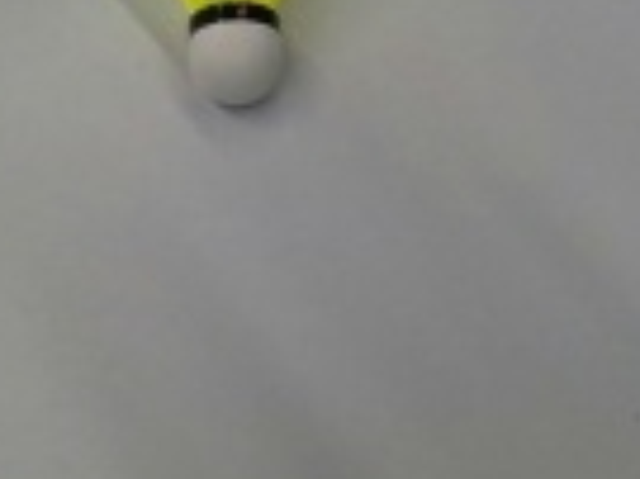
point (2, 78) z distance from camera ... 299 mm.
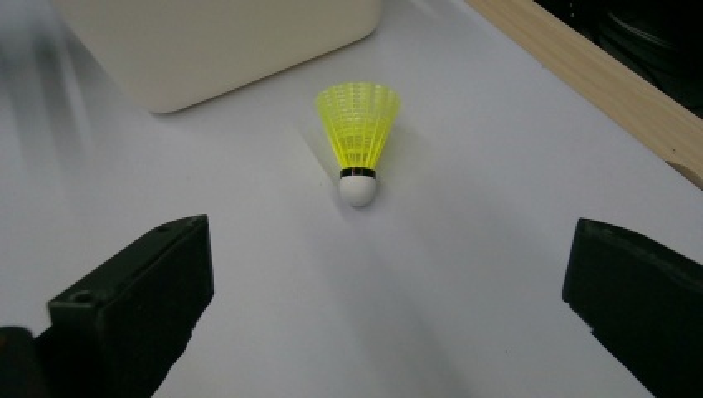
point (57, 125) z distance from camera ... 310 mm.
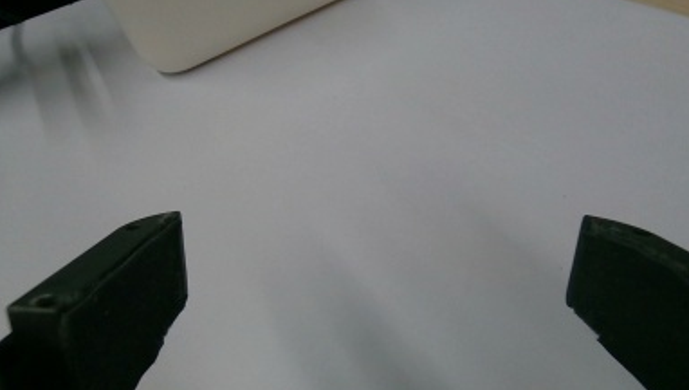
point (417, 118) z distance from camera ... 266 mm.
